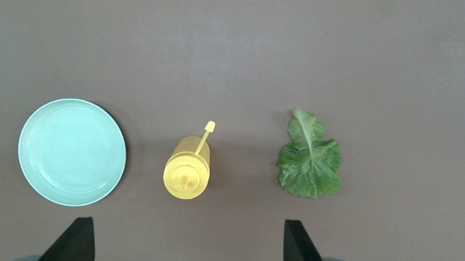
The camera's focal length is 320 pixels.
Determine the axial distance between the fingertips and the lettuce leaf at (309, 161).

401 mm

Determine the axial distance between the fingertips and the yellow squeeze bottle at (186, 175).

260 mm

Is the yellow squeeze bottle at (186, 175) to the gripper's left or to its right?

left

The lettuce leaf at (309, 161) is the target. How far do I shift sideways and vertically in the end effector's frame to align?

184 mm to the right; 78 mm down

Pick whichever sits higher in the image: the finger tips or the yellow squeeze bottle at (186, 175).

the yellow squeeze bottle at (186, 175)

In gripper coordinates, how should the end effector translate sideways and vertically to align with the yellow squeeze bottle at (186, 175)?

22 mm to the left; 57 mm down

